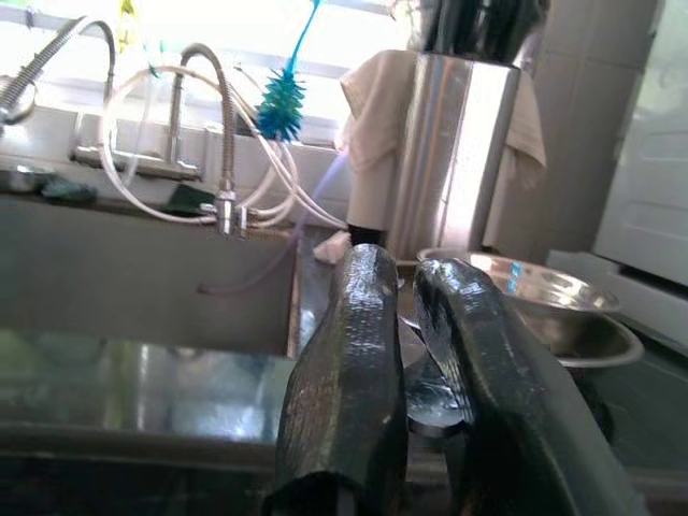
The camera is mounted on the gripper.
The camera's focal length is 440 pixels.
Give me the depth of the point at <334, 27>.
0.672 metres.

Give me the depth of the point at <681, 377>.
0.321 metres.

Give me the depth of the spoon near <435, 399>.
0.075 metres.

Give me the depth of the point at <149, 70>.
0.601 metres.

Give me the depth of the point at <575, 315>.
0.269 metres.

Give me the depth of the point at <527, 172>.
0.586 metres.

